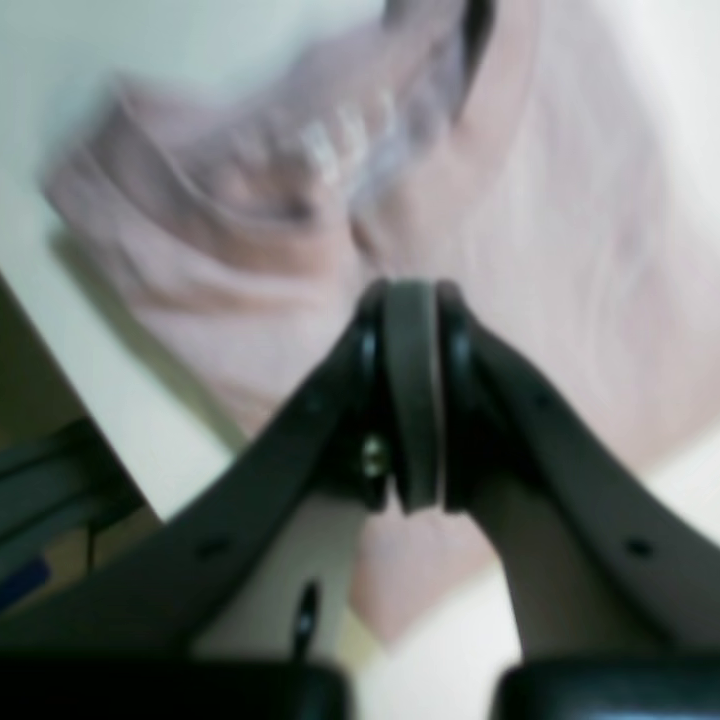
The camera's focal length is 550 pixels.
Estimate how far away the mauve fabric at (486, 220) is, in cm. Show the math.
Real span ≈ 20.3 cm
Edge pixels: (198, 376), (654, 130)
Span in pixels = sqrt((654 - 198)^2 + (376 - 130)^2) = 518 px
Depth = focal length * real span / span in pixels = 550 * 20.3 / 518 = 21.6 cm
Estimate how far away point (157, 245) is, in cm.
18.4
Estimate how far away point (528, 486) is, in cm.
7.4
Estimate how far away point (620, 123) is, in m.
0.22
